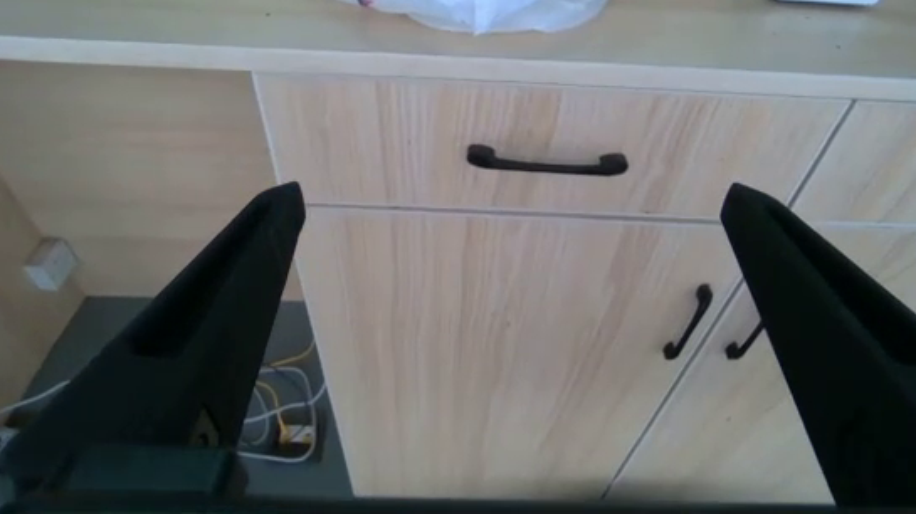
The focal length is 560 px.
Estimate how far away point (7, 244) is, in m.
1.10
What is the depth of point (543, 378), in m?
0.71
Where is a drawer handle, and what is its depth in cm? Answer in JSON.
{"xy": [483, 158], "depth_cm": 44.5}
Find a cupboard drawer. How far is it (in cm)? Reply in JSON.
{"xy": [373, 136], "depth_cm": 44.4}
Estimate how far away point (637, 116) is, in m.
0.43
